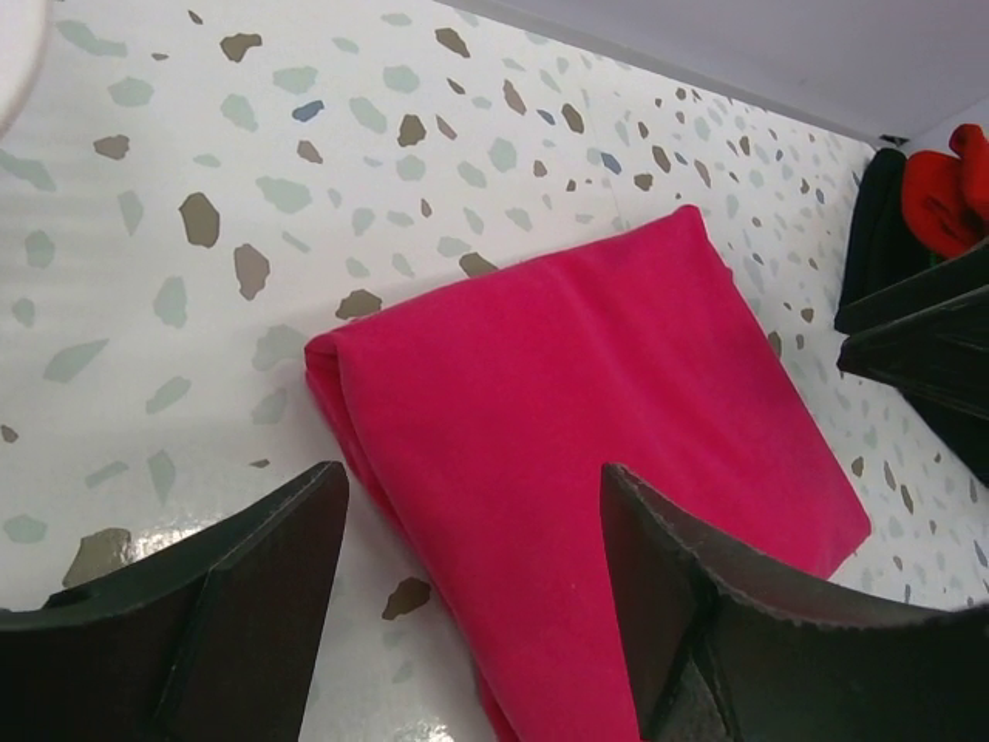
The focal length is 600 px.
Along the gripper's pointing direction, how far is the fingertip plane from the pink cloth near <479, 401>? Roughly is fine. Approx. 6 cm.
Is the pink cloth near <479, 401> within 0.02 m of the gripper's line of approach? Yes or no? No.
